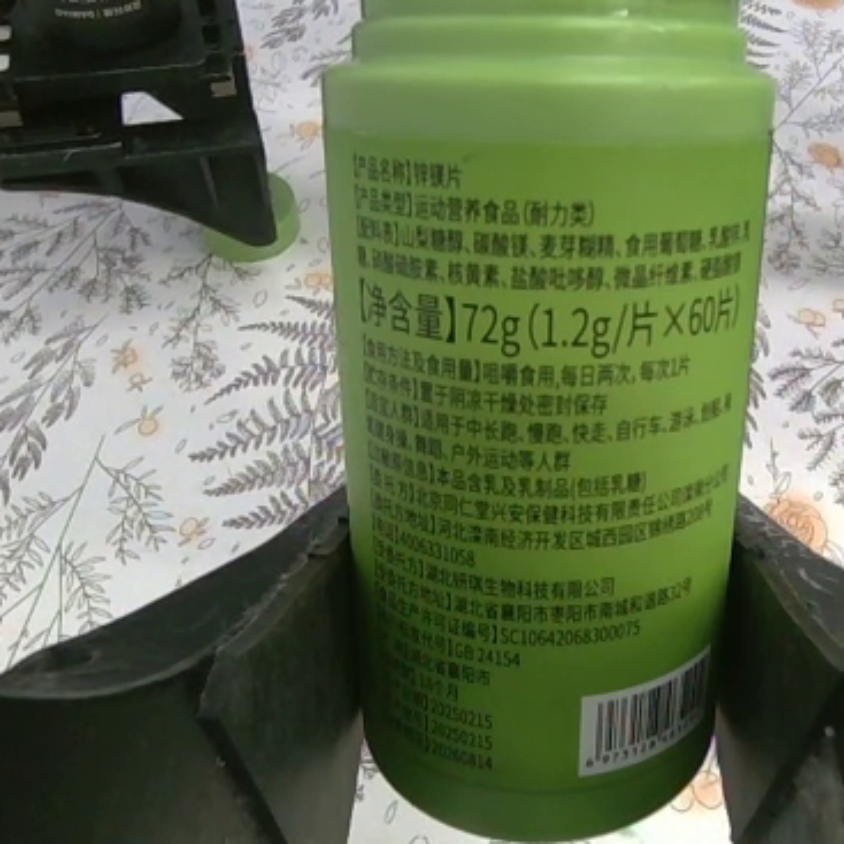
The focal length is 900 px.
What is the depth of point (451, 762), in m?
0.104
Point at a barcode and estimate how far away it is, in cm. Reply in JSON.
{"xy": [631, 723], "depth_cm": 10.3}
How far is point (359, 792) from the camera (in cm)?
31.1
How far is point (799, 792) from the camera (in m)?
0.088
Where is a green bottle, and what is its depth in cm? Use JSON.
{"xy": [550, 111], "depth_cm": 7.8}
